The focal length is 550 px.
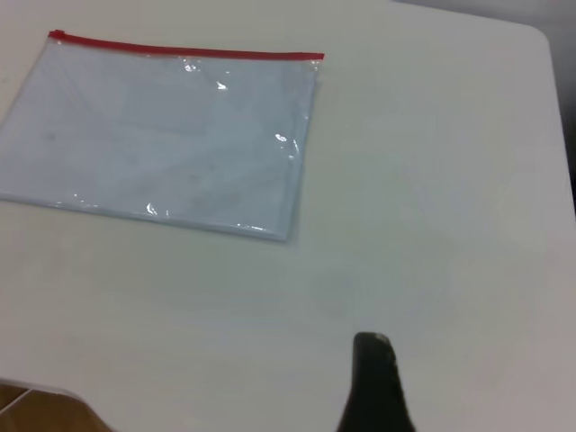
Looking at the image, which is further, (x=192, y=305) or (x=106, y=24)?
(x=106, y=24)

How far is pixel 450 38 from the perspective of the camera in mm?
688

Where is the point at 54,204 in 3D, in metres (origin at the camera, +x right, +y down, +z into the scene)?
(-0.218, -0.015, 0.527)

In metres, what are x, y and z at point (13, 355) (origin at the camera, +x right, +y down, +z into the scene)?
(-0.220, 0.111, 0.452)

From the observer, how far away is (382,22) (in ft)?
2.279

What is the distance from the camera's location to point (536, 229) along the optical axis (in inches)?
21.62

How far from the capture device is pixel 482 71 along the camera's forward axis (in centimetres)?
66.1

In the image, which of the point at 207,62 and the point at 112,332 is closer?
the point at 112,332

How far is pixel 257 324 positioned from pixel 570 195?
1.160 feet

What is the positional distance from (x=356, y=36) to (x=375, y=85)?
8.4 centimetres

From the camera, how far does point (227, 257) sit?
0.509 m

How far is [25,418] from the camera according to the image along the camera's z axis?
17.09 inches

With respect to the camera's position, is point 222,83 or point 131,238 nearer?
point 131,238

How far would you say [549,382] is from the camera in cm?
46.9

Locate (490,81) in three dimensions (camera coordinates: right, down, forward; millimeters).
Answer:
(244, -165, 652)

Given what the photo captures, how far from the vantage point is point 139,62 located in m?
0.631

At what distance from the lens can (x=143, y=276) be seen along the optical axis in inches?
19.46

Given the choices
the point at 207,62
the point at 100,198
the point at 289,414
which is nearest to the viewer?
the point at 289,414

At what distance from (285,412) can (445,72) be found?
437mm

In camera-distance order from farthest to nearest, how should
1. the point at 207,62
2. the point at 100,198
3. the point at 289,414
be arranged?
the point at 207,62 → the point at 100,198 → the point at 289,414

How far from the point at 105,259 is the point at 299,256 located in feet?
0.581

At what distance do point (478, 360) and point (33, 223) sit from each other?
419mm

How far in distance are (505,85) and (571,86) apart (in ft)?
0.732
